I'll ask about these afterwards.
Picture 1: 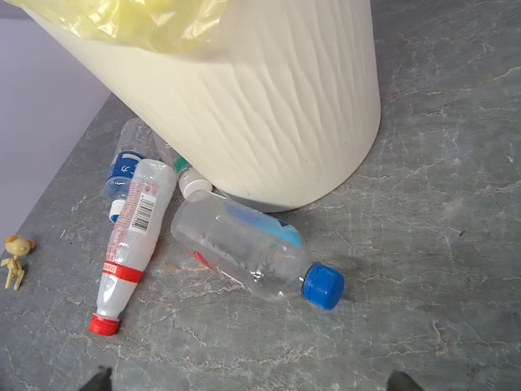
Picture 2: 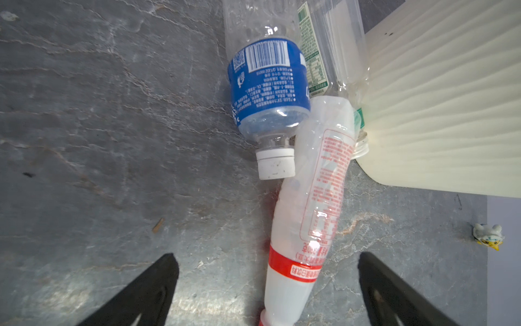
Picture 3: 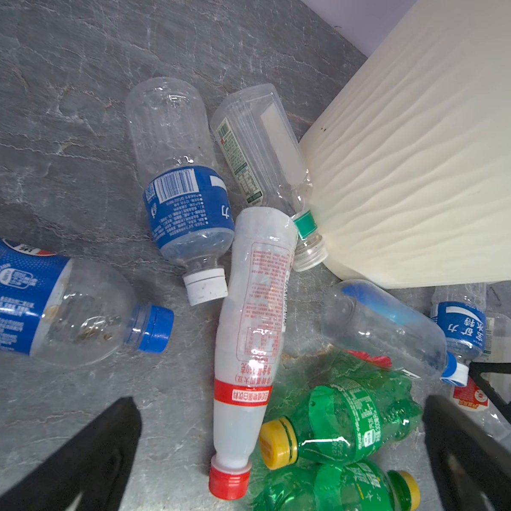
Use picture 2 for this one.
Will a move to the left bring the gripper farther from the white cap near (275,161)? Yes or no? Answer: Yes
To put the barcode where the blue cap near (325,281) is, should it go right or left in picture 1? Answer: right
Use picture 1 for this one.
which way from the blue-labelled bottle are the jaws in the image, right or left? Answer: right
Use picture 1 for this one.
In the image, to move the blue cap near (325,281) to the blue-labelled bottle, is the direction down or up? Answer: up
